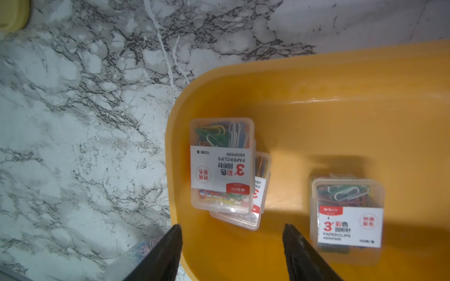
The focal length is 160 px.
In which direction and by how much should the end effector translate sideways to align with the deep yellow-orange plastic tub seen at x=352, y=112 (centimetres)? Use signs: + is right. 10.3
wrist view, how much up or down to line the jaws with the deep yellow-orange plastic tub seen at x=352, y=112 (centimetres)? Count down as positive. -5.0
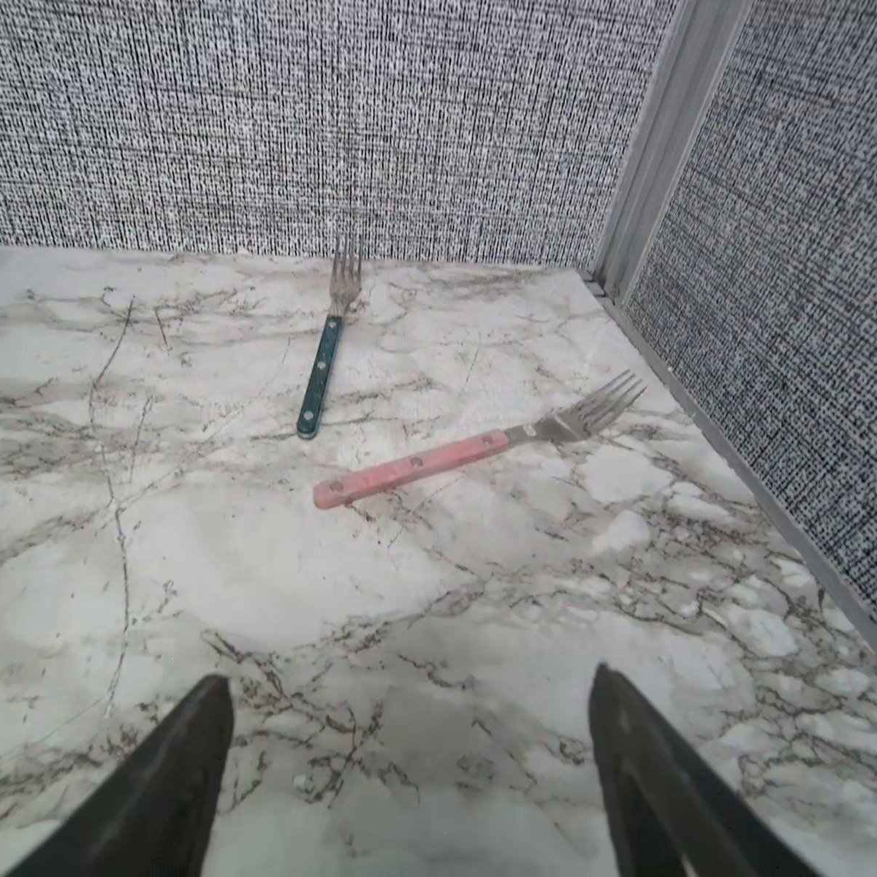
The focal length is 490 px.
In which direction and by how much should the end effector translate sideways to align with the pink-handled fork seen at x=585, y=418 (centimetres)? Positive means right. 11.3
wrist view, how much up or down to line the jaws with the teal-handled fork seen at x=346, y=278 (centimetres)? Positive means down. -0.4
